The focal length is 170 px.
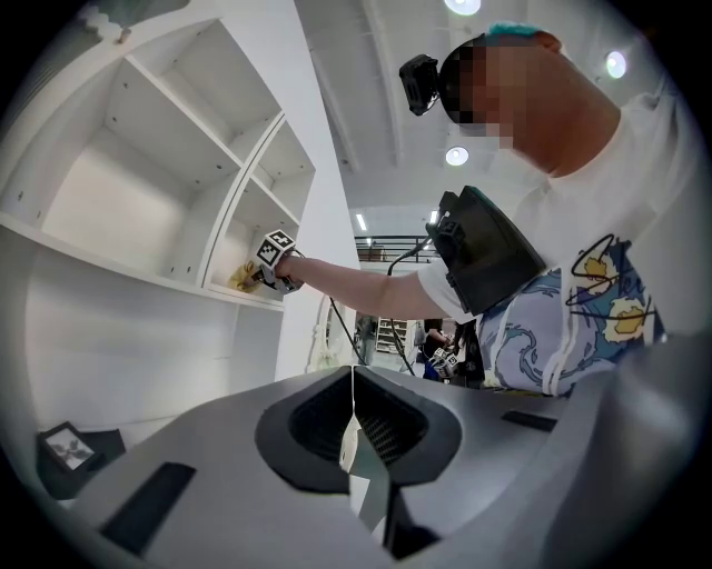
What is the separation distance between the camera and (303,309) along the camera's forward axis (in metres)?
1.10

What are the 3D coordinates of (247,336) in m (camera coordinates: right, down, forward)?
(-0.405, 0.196, 0.558)

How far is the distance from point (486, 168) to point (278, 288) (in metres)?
5.59

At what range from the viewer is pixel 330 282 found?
411mm

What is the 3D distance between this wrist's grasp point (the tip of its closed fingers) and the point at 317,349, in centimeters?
124.1

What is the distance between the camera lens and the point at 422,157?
355.3 centimetres

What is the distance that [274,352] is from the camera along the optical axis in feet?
1.69

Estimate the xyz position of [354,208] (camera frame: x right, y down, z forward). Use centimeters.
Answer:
(-2.0, -244.7, 510.9)

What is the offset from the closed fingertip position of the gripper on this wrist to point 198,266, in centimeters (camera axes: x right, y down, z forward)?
(-32.6, -9.1, 15.9)

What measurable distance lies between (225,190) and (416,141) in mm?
4785

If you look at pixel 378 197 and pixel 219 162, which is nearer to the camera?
pixel 219 162

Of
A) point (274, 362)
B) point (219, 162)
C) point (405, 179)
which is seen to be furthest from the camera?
point (405, 179)

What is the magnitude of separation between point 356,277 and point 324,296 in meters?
1.02

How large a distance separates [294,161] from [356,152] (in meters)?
4.41

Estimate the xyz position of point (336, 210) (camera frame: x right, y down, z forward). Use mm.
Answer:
(-184, -741, 1593)

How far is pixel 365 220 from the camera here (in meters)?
5.30

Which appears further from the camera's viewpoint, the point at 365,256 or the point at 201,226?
the point at 365,256

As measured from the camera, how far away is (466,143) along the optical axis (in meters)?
2.87

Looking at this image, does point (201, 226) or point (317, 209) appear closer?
point (201, 226)

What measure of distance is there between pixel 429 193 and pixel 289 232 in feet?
16.23

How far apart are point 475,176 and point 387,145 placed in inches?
98.95

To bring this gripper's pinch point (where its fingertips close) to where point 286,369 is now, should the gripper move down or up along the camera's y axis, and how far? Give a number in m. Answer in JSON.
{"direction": "down", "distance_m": 0.468}

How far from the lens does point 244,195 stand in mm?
419

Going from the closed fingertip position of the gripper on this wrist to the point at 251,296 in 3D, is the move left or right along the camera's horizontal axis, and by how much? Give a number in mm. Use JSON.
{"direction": "left", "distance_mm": 287}

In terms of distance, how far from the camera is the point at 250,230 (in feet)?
2.06

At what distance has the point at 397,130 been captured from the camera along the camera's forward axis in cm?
310.2

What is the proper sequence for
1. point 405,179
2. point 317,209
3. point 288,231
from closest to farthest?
point 288,231 → point 317,209 → point 405,179
